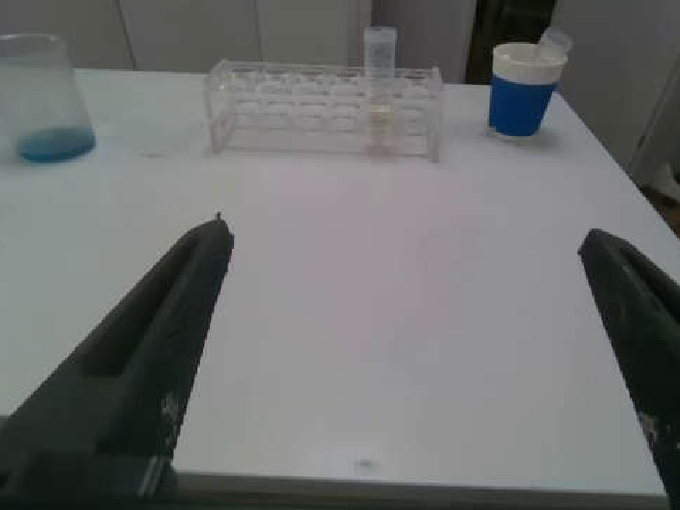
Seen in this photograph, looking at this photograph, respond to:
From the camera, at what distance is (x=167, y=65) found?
1434mm

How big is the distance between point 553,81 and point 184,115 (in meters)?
0.42

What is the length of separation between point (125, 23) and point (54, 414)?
1.58 metres

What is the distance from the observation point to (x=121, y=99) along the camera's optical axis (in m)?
0.61

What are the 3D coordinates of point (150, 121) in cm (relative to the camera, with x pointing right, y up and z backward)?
(-22.2, 15.8, -55.6)

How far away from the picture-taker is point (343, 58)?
43.43 inches

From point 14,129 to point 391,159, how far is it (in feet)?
1.21

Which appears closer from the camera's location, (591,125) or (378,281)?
(378,281)

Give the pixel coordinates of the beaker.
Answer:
(40, 95)

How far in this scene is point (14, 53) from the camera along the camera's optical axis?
45.3 centimetres

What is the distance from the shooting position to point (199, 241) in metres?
0.11

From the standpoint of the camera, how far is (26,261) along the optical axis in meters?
0.36

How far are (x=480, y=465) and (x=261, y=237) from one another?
237 millimetres

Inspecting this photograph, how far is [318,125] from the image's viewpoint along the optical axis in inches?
20.00

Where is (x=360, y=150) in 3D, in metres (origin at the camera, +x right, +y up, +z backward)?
(0.023, 0.111, -0.493)

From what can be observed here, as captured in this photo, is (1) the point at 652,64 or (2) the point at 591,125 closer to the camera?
(1) the point at 652,64

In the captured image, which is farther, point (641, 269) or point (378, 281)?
point (378, 281)

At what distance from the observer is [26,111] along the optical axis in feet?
1.46
